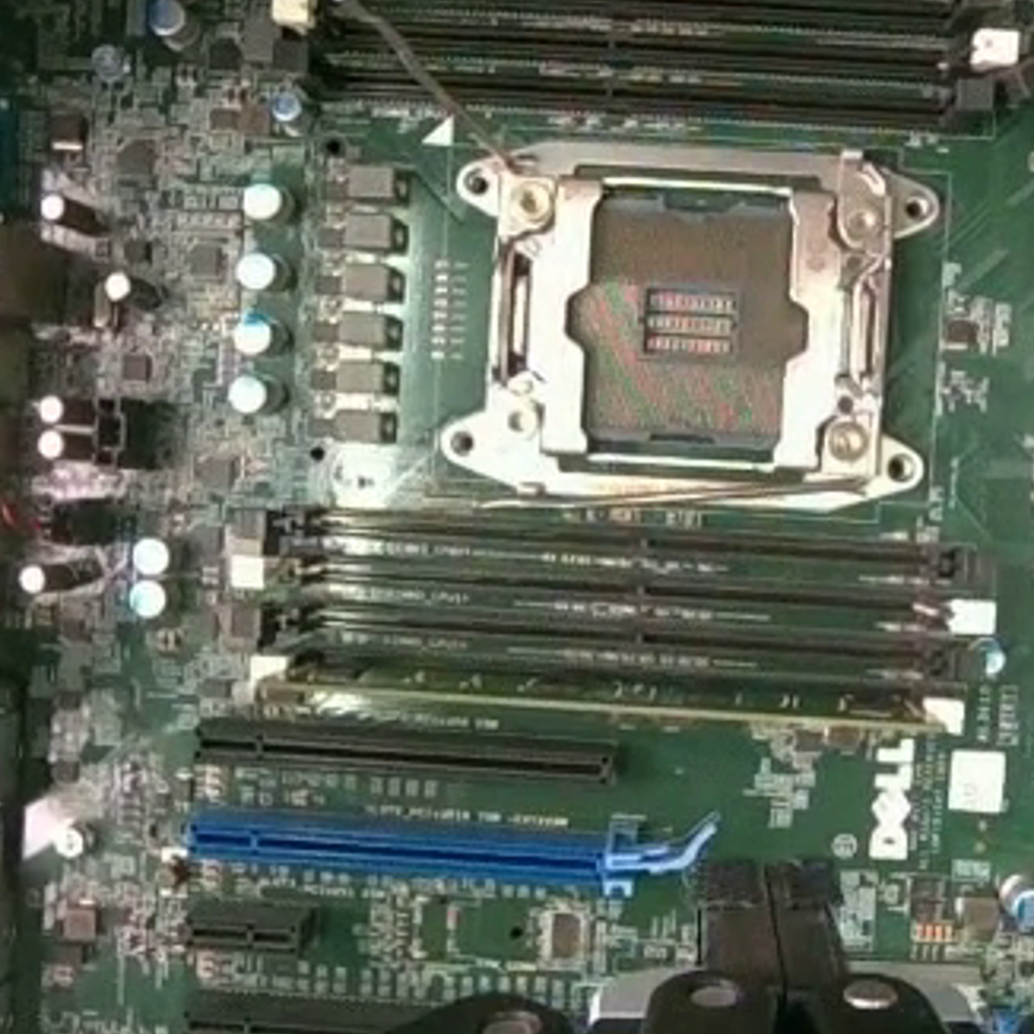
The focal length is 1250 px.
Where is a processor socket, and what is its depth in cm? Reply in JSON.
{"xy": [689, 302], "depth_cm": 26.7}
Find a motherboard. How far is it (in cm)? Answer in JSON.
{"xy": [648, 429], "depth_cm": 26.7}
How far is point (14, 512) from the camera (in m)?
0.268
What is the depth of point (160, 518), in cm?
27.3
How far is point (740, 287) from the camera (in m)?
0.266
